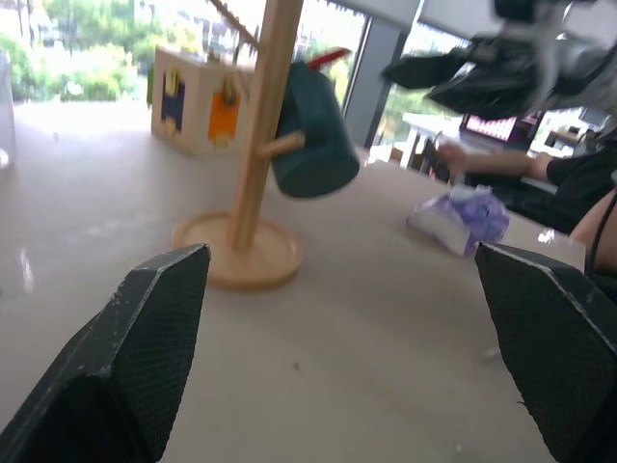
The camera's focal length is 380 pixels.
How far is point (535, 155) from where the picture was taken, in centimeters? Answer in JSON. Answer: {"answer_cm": 106.6}
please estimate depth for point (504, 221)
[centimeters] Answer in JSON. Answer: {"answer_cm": 47.0}
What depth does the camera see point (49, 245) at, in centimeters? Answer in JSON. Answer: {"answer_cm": 32.6}
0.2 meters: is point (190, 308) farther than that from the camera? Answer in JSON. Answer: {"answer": false}
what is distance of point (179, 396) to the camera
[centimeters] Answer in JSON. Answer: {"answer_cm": 7.7}
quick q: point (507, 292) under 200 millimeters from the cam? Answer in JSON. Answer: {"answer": true}
